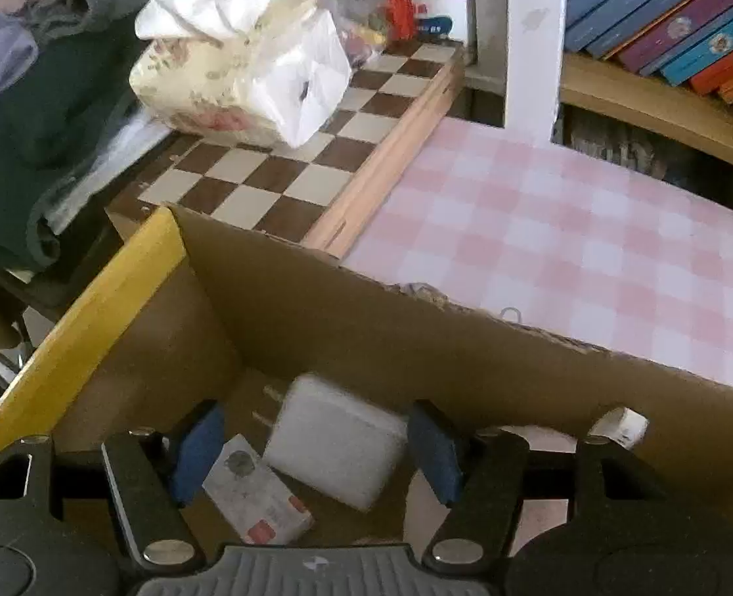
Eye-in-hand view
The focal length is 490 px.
> Determine whether the point at (431,311) or the printed packet seen at (256,493) is closer to the camera.
The point at (431,311)
> So which is further, the point at (307,138) or the cardboard box seen at (461,342)?
The point at (307,138)
> Quick one: the point at (626,424) or the point at (706,275), which is farther out from the camera?
The point at (706,275)
